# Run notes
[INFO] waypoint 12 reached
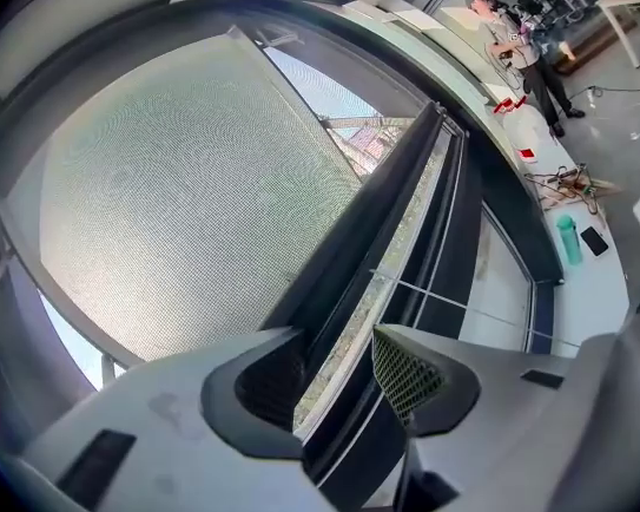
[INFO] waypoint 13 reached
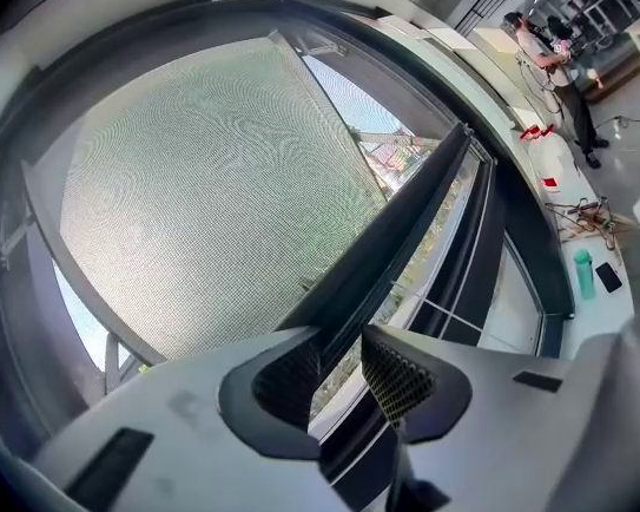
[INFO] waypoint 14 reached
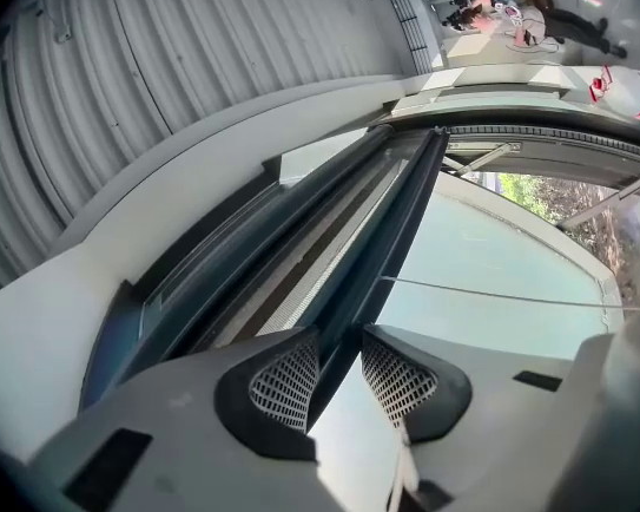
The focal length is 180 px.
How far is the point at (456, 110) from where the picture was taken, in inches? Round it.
10
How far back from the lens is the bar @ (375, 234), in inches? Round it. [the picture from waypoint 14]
5
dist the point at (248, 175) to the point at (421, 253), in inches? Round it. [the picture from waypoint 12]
17
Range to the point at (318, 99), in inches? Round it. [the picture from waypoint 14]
41
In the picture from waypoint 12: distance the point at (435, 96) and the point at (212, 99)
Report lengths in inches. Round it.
21
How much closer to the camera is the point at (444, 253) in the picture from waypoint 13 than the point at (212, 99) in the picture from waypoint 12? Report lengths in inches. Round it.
6
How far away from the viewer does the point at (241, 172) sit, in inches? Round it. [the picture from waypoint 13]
15
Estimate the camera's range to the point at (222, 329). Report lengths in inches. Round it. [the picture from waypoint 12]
16
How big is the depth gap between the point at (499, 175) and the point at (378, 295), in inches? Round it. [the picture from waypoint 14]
6
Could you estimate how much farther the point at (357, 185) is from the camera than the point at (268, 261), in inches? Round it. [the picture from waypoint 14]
3
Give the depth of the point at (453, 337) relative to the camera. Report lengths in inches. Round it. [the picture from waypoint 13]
5
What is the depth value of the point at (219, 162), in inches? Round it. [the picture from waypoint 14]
30
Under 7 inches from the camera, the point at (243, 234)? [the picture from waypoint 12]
no
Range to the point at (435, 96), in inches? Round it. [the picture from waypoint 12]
10
